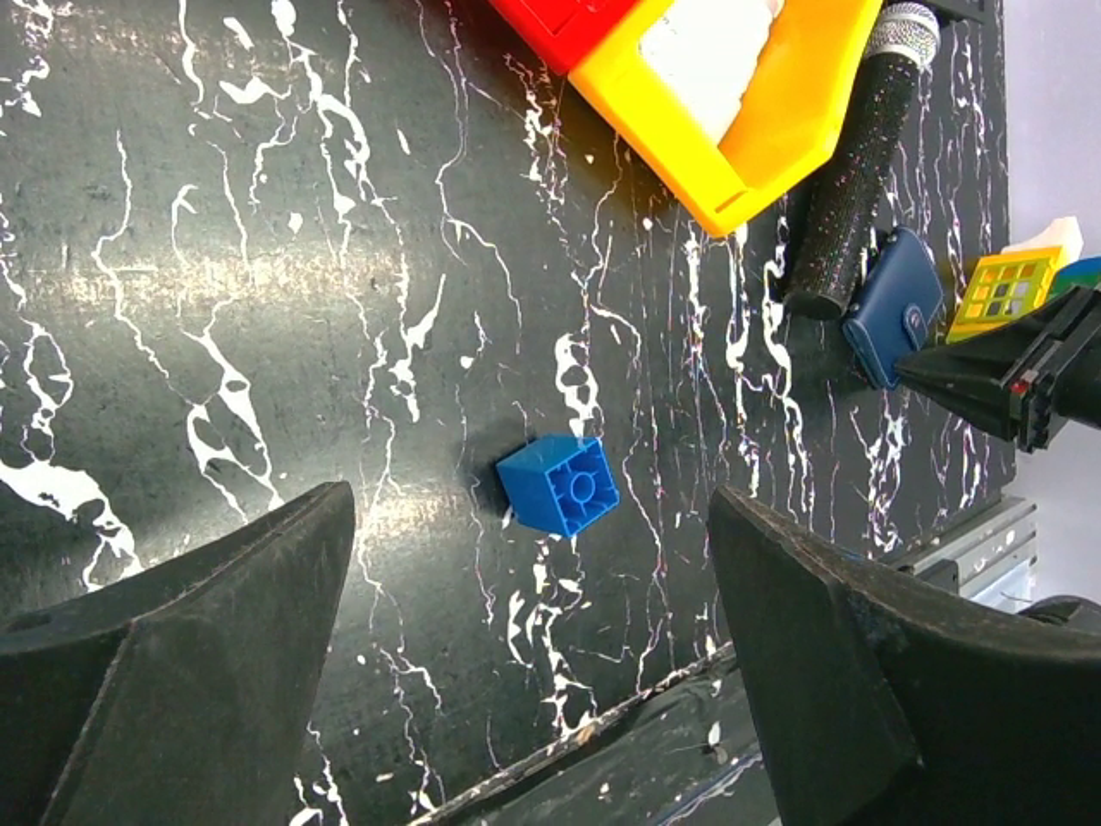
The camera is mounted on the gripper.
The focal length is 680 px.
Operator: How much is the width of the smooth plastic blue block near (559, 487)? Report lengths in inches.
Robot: 2 in
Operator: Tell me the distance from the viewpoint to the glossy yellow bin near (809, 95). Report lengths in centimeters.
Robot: 34 cm
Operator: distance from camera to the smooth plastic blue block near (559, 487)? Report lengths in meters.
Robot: 0.29 m
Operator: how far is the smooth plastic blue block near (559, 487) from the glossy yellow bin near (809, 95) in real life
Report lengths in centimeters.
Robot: 24 cm
